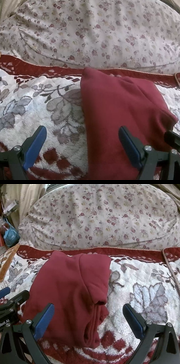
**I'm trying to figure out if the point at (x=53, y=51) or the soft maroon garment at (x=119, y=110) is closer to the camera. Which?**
the soft maroon garment at (x=119, y=110)

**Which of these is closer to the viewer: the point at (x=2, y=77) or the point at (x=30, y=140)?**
the point at (x=30, y=140)

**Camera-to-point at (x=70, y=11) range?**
0.427 m

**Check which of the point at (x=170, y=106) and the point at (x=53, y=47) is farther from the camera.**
the point at (x=53, y=47)

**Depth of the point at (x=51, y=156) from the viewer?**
0.152 m

